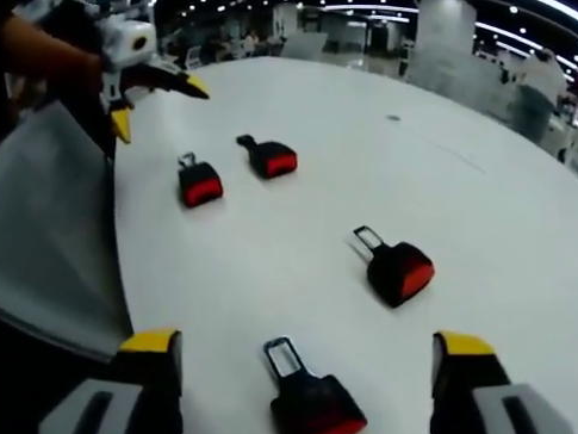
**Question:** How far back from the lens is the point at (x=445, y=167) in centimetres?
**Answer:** ~38 cm

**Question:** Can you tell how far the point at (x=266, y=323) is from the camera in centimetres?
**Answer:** ~19 cm

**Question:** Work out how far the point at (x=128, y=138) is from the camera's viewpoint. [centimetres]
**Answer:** ~25 cm

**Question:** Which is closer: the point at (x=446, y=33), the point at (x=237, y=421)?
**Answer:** the point at (x=237, y=421)

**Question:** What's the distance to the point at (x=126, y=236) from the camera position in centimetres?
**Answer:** ~26 cm

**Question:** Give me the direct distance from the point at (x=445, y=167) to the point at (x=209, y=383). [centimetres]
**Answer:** ~45 cm

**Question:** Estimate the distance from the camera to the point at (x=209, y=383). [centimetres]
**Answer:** ~15 cm

